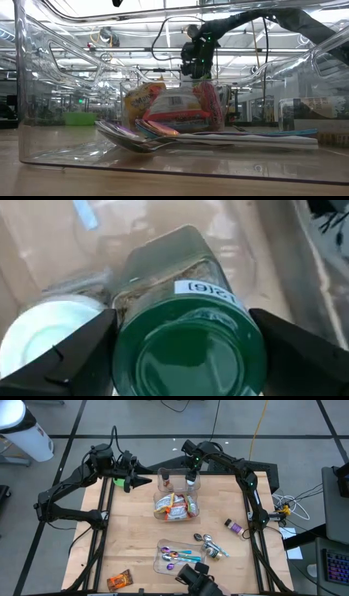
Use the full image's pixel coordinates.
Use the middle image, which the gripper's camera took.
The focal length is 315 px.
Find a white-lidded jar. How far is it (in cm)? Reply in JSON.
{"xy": [34, 330], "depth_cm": 11.7}
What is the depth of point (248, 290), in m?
0.215
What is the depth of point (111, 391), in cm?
9.3
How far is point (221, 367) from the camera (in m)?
0.083
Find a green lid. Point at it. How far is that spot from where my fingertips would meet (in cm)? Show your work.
Where the fingertips would meet: at (181, 321), depth: about 10.9 cm
Green lid: at (190, 368), depth: about 8.4 cm
Forward = object depth - fingertip depth = 8.4 - 10.9 = -2.5 cm
Right of the fingertips: about 0.0 cm
Down from the fingertips: about 0.8 cm
Straight-line distance = sqrt(forward^2 + right^2 + down^2) = sqrt((-2.5)^2 + 0.0^2 + 0.8^2) = 2.6 cm
